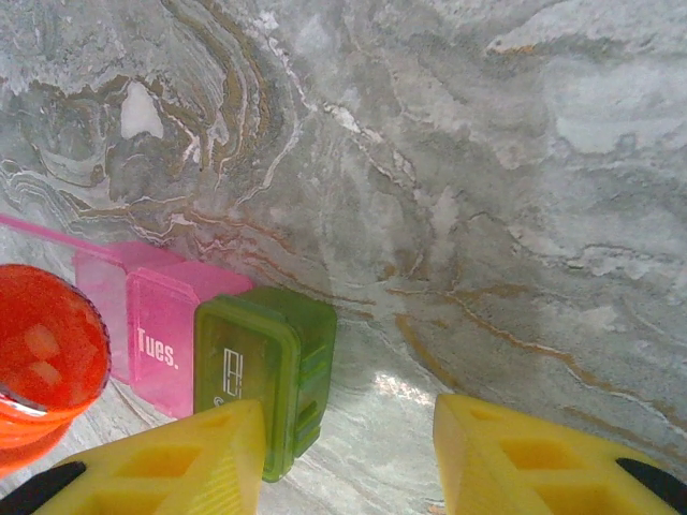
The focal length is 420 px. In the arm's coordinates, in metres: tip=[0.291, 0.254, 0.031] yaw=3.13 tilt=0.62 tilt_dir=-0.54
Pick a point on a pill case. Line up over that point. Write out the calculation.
Pill case: pixel (215, 343)
Where the gripper would land: (380, 389)
Gap right in the image ≈ -0.029 m
Gap up in the image ≈ 0.016 m
Image right, in the arm's axes = (cos(yaw), sin(yaw)) = (cos(3.13), sin(3.13)) = (-1.000, 0.012)
Image up, in the arm's axes = (-sin(yaw), cos(yaw)) = (-0.012, -1.000)
Move = gap right × image right + gap up × image up = -0.029 × (-1.000, 0.012) + 0.016 × (-0.012, -1.000) = (0.029, -0.016) m
Target = tip + move = (0.291, 0.254) + (0.029, -0.016) = (0.320, 0.238) m
Length of the move = √(0.029² + (-0.016)²) = 0.033 m
Lined up before moving (within 0.02 m)? 0.033 ≥ 0.02, so no
